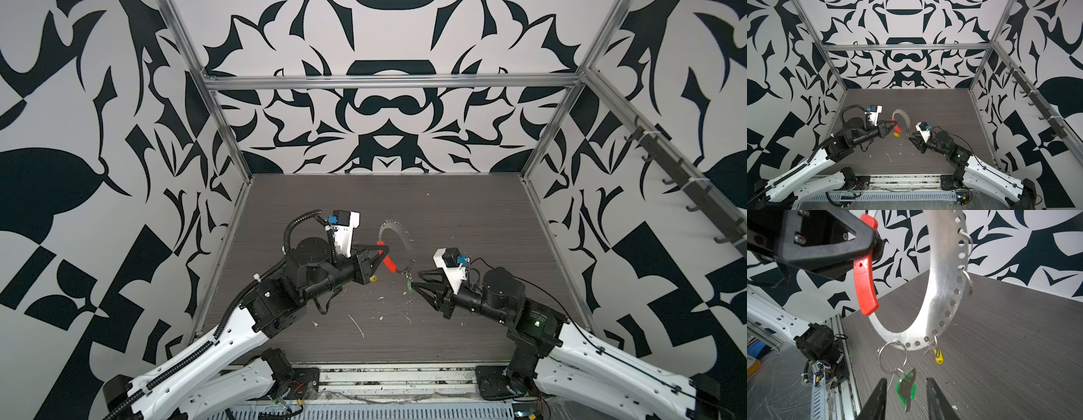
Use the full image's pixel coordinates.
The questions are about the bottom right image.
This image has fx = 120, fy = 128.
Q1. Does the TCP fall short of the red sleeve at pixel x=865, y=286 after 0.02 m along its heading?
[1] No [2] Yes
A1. 2

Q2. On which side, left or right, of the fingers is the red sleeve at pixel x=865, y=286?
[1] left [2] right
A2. 1

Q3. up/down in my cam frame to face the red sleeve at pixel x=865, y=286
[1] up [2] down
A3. 1

